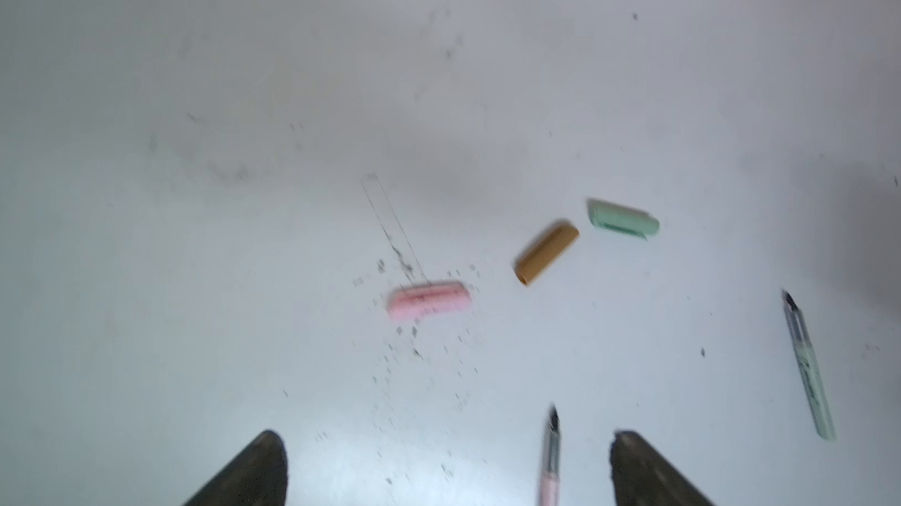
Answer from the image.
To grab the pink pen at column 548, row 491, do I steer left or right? Right.
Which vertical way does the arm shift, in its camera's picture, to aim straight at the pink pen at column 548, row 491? Down.
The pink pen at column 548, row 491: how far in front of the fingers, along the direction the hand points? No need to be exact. Approx. 105 millimetres.
